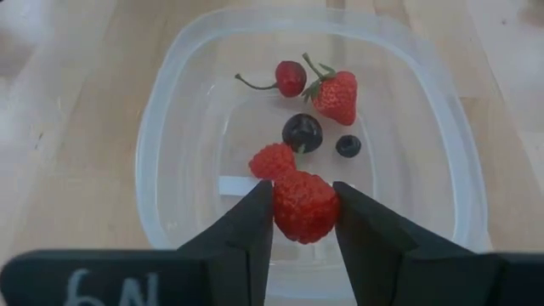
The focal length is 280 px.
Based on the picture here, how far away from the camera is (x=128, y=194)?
16.7cm

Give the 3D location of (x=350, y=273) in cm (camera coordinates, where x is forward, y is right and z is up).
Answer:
(8.5, 2.5, -3.8)

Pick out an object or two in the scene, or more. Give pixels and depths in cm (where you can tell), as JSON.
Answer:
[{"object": "red raspberry", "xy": [304, 205], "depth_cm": 9.6}, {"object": "clear tupperware", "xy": [170, 110]}, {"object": "strawberry", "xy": [336, 95], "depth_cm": 16.9}]

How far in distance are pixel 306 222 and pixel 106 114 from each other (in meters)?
0.163

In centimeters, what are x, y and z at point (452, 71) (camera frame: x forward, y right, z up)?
(22.3, 14.8, 6.4)

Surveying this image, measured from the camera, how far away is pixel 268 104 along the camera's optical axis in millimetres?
198

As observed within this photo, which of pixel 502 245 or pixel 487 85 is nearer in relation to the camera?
pixel 502 245

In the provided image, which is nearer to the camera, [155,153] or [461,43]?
[155,153]

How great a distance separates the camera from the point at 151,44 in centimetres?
21.5

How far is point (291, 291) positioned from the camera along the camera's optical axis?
155 millimetres

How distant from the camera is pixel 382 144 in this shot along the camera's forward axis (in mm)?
190

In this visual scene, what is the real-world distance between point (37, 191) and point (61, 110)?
0.056 meters

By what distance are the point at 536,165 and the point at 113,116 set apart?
0.297 m

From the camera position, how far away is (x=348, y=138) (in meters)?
0.177

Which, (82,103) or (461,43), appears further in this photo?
(461,43)

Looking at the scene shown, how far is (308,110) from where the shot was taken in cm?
19.5

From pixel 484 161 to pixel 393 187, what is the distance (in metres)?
0.074

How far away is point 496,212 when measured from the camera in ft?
0.576
